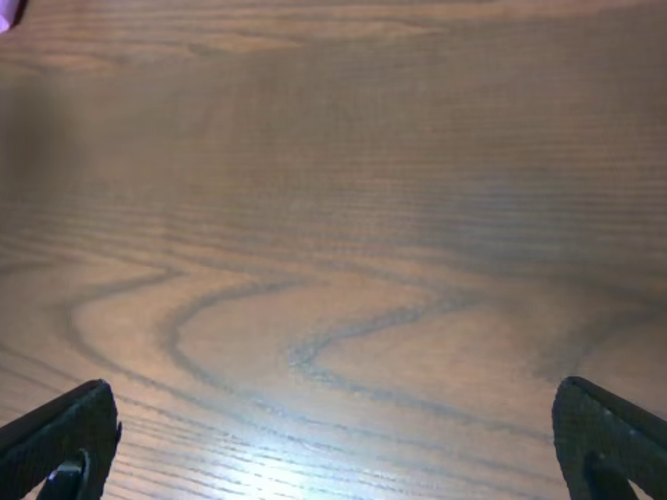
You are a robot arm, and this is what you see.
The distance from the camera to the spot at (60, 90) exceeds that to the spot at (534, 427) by 178 mm.
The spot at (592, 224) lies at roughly 239 mm from the camera.
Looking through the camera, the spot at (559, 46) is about 273 mm away.
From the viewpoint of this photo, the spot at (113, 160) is 355 mm away.
